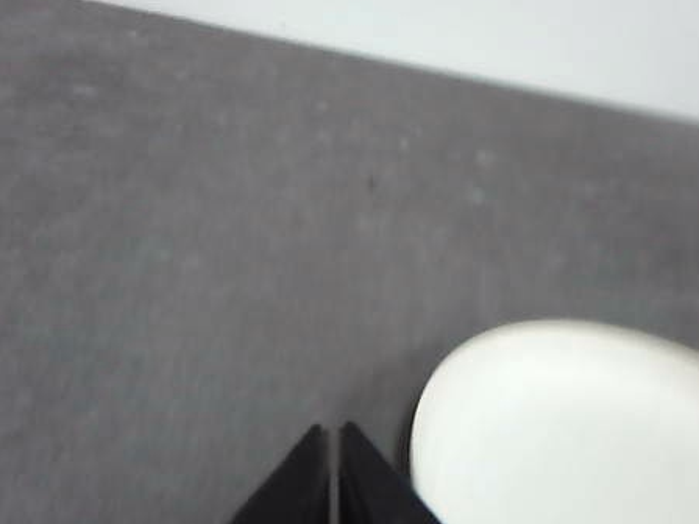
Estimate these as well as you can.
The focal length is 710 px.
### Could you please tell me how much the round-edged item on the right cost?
Sorry, the photo can't tell me that.

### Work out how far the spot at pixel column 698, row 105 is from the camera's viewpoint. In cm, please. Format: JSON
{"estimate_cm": 75.6}

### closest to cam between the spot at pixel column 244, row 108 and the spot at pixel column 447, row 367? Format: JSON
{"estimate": "spot at pixel column 447, row 367"}

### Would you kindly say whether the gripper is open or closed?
It looks closed.

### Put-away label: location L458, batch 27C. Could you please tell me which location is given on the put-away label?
The location given on the label is L458.

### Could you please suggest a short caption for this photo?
Gripper beside a white plate on grey

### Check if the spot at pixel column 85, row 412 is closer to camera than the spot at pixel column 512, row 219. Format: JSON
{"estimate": true}

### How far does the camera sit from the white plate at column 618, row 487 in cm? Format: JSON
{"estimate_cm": 30.0}

